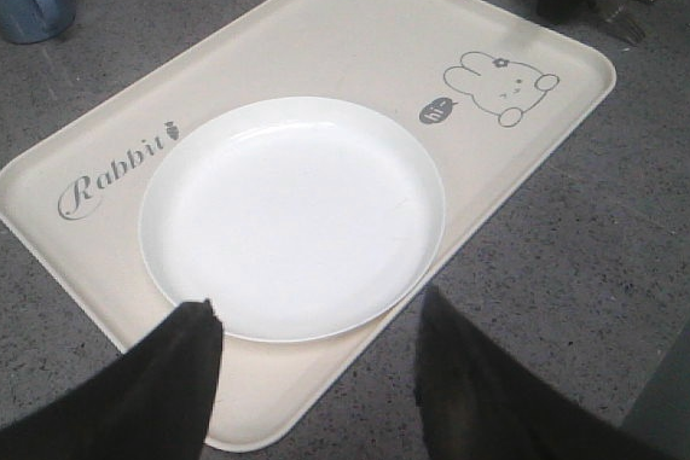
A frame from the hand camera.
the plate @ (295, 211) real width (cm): 18.2
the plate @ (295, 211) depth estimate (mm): 374
